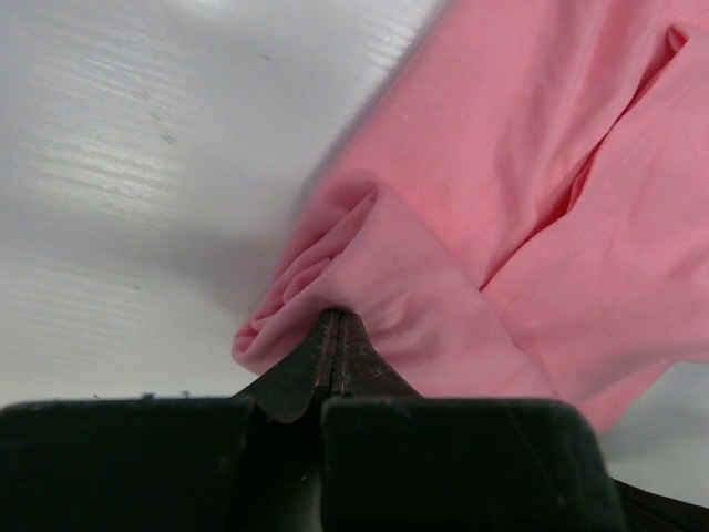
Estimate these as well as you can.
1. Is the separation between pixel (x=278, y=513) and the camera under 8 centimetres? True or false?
True.
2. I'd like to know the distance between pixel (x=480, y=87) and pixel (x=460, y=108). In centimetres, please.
Around 0.9 centimetres.
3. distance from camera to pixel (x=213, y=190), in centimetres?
Around 14.5 centimetres.
